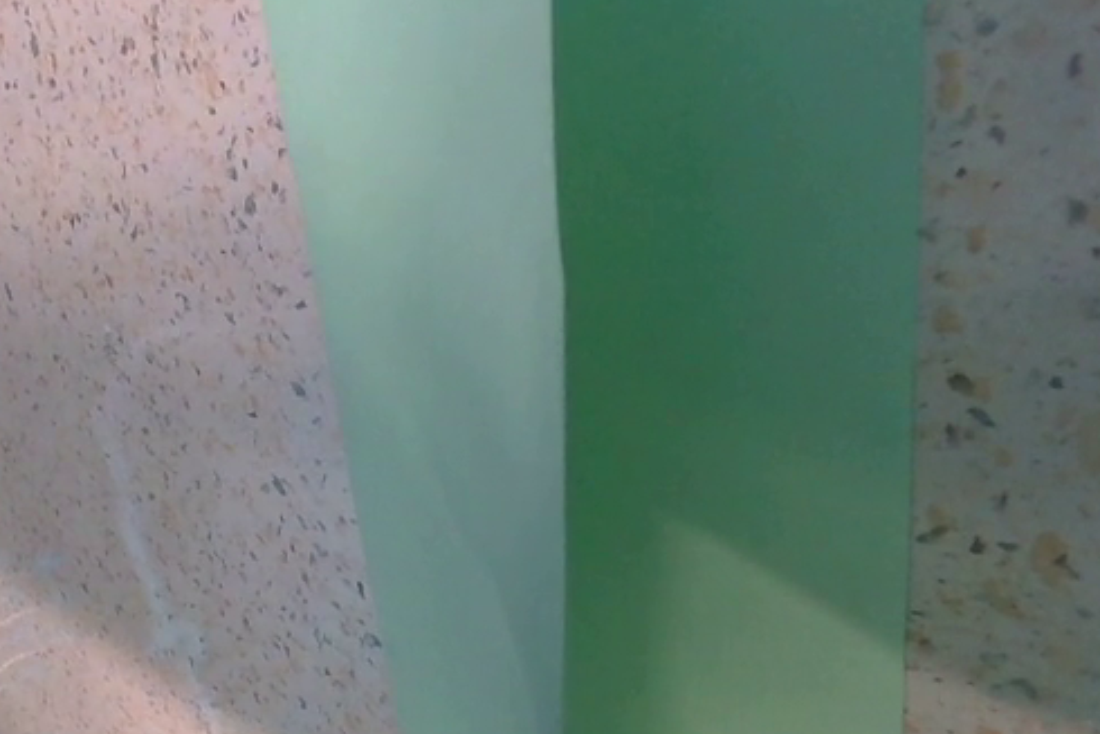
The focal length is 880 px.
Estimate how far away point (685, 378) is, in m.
0.109
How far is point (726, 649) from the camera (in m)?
0.119
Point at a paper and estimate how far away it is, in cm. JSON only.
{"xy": [739, 81], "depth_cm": 9.3}
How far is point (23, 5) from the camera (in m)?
0.199
